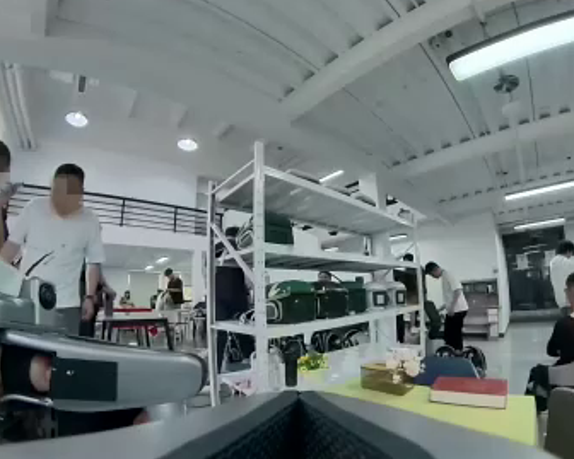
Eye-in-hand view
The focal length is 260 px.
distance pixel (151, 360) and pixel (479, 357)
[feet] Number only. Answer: 11.6
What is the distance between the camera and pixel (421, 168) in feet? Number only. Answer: 10.3
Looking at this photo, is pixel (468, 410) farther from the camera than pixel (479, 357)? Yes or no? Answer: no
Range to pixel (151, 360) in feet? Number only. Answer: 0.4
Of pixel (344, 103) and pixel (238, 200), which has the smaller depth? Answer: pixel (238, 200)
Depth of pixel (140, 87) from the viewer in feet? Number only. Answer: 5.4
